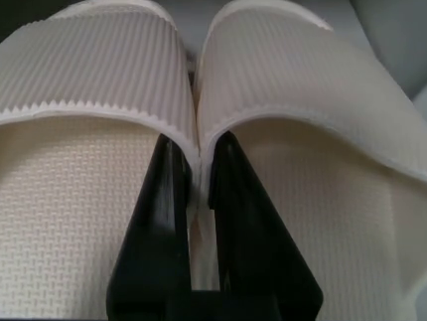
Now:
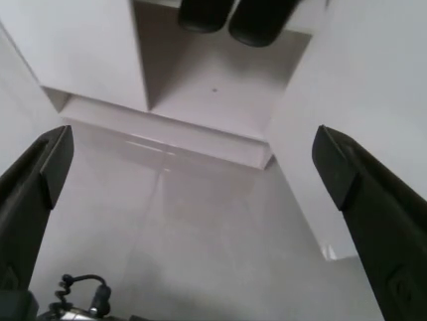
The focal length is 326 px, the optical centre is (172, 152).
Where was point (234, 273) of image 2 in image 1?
out of view
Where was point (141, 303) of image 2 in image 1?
out of view
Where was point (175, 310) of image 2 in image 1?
out of view
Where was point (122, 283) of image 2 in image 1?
out of view
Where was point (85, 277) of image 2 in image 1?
out of view
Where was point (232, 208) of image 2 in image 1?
out of view
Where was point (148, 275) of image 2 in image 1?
out of view
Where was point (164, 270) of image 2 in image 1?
out of view
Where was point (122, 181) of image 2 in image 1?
out of view
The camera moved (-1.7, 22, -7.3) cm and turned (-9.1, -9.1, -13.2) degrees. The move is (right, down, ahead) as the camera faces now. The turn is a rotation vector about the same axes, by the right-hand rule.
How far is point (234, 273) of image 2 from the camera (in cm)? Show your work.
Same point in image 1: out of view, so can't triangulate
Depth by eye: about 76.2 cm
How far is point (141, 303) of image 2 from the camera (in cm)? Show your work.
Same point in image 1: out of view, so can't triangulate
Depth by eye: about 74.4 cm
